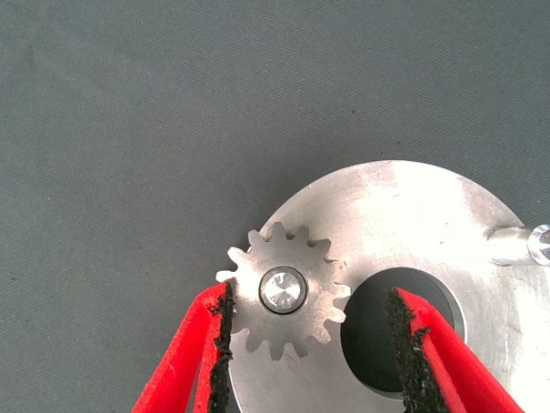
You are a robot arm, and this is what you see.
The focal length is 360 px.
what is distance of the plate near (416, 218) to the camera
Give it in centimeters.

About 13.8cm from the camera.

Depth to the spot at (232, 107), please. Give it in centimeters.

It's 14.9cm away.

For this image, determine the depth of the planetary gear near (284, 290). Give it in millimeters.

Approximately 95mm.

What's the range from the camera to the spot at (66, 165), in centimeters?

It's 14.0cm away.

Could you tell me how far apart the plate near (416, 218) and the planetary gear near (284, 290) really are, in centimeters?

Close to 7.1cm.

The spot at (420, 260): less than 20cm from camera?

yep

